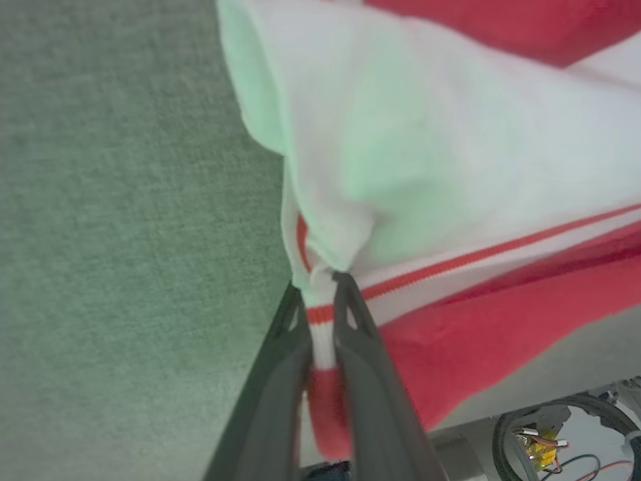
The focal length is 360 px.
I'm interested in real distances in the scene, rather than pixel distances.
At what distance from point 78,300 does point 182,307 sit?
28 mm

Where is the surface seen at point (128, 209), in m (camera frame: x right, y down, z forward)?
(-0.049, -0.008, 0.093)

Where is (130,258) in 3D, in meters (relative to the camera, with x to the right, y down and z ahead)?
(-0.052, 0.005, 0.099)

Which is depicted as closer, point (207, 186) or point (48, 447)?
point (207, 186)

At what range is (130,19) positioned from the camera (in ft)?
0.248

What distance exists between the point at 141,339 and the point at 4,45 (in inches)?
3.25

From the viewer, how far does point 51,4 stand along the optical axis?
72 mm

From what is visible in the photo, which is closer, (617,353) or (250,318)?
(250,318)

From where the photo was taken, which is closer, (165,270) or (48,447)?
(165,270)

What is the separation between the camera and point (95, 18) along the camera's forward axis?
7.5cm

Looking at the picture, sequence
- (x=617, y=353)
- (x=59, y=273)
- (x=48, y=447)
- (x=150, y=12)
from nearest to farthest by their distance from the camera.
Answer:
(x=150, y=12), (x=59, y=273), (x=48, y=447), (x=617, y=353)

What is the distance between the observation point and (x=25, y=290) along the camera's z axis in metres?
0.099

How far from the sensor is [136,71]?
8.0 centimetres

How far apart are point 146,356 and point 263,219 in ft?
0.202

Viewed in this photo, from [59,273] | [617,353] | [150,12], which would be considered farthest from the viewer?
[617,353]

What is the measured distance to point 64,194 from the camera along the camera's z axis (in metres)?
0.089

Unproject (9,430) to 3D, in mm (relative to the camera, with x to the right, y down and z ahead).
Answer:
(-109, 67, 122)

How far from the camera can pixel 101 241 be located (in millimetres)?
96

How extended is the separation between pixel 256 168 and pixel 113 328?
67mm

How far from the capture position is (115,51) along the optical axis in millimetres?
78

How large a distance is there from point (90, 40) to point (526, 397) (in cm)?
24.2

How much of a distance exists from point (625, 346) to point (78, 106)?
0.264 metres

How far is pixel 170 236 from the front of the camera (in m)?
0.098
